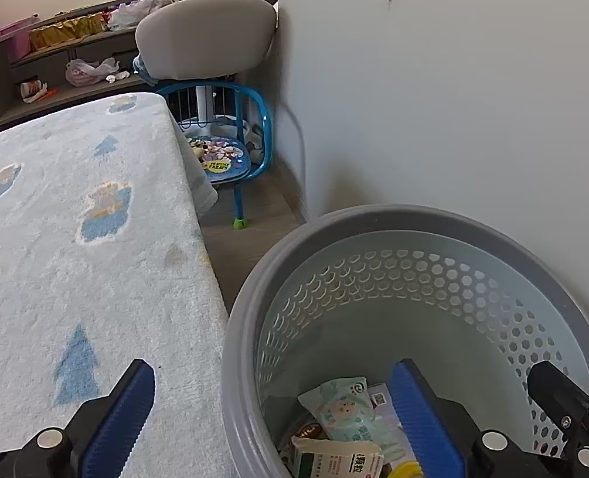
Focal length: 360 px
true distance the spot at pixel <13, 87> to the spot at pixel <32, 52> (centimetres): 24.3
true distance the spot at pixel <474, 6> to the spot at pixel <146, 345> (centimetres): 45.1
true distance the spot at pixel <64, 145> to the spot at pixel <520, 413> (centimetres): 58.9
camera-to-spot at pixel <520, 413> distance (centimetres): 23.8
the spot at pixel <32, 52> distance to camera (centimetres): 114.2
